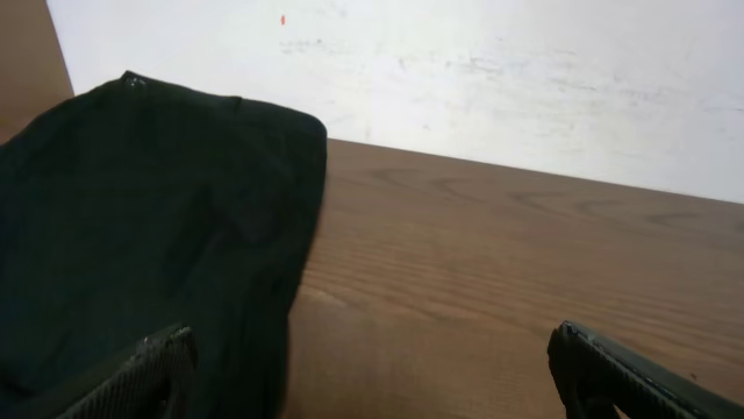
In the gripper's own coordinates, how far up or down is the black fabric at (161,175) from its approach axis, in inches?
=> Down 1.5 inches
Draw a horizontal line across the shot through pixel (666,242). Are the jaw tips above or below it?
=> Below
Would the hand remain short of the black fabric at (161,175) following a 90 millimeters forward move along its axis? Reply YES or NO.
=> YES
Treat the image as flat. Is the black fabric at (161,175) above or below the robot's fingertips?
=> Above
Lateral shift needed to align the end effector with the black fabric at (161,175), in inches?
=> Left 6.9 inches
